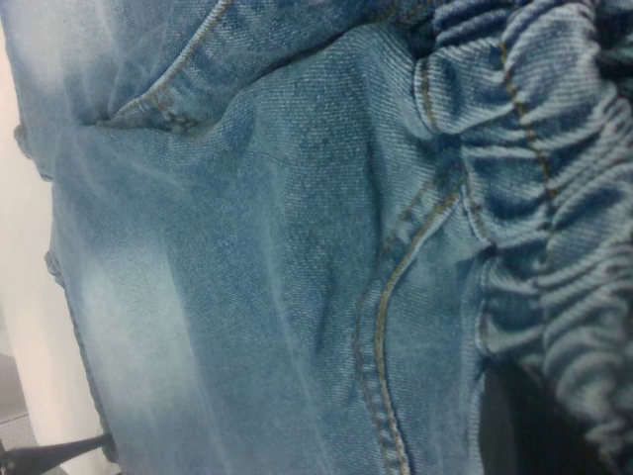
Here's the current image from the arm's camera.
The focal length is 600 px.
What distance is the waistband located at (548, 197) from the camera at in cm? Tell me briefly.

Its depth is about 12.4 cm.

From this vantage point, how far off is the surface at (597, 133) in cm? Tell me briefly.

11.6 cm.

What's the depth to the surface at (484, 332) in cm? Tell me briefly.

Looks like 13.8 cm.

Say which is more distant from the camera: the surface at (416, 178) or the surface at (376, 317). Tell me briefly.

The surface at (376, 317) is the farther one.

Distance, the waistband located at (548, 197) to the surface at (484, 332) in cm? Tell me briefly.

Straight line: 3.4 cm.

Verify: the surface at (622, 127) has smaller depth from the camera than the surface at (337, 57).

yes

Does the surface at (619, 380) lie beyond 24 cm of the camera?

no

